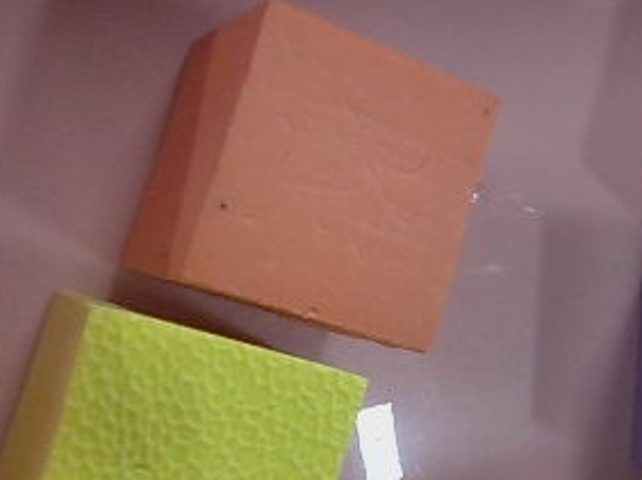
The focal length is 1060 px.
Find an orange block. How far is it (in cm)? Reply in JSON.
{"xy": [322, 155], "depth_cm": 22.8}
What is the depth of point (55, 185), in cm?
25.9
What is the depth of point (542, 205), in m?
0.326
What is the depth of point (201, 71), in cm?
25.7
